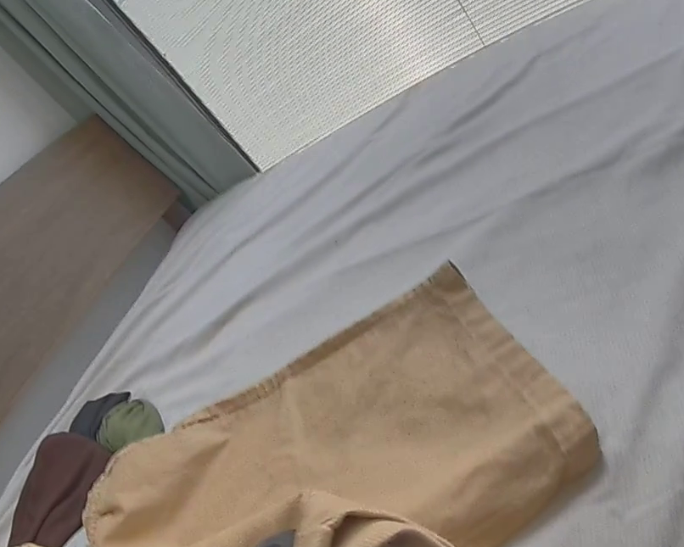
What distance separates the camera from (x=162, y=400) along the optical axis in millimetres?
588

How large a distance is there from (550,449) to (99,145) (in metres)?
1.43

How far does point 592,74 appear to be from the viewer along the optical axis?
1.769ft

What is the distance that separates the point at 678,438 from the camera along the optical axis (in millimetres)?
195

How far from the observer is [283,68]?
118.3 cm

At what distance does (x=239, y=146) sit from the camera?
1.37m

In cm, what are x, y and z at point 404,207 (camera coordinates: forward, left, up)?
(57.2, -8.1, 8.6)

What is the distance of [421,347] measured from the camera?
36.7 cm

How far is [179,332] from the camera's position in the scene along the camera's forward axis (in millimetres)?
727

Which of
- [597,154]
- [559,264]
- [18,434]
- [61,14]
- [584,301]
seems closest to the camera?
[584,301]

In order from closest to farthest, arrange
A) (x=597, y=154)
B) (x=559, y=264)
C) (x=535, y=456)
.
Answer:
(x=535, y=456) → (x=559, y=264) → (x=597, y=154)

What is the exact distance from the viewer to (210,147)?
130.0 centimetres

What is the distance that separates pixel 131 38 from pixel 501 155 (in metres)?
1.15

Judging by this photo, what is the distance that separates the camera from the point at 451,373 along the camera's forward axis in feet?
1.07

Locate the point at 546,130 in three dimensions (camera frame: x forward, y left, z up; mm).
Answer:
(505, -249, 175)

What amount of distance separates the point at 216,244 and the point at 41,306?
479 millimetres

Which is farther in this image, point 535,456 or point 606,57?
point 606,57

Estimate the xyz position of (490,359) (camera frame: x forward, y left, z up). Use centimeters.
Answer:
(31.3, -11.0, -6.1)

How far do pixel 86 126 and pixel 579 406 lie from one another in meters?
1.46

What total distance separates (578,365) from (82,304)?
3.697 ft

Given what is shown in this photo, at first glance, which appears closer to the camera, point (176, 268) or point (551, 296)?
point (551, 296)

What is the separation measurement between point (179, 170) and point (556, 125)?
1.16m
